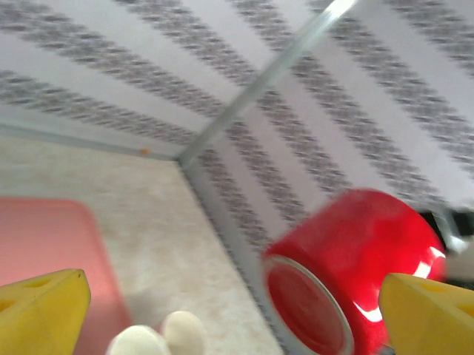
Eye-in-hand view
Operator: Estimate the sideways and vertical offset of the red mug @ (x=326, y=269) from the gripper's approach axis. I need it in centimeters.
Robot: Go 4.8 centimeters right and 3.5 centimeters down.
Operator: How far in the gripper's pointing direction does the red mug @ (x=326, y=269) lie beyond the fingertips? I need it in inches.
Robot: About 1.8 inches along the axis.
